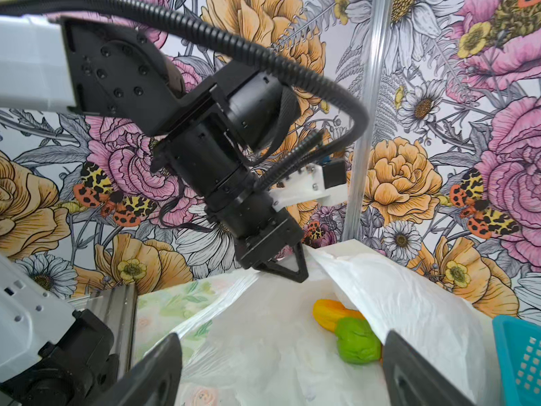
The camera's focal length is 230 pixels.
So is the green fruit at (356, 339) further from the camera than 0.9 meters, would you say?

nope

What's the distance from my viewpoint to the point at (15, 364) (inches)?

The camera is 8.7 inches from the point at (15, 364).

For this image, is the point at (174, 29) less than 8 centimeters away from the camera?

nope

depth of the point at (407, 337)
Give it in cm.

Its depth is about 19.4 centimeters.

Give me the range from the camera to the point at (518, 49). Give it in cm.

Somewhere near 44.2 centimeters.

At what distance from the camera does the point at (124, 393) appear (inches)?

The depth is 2.5 inches.

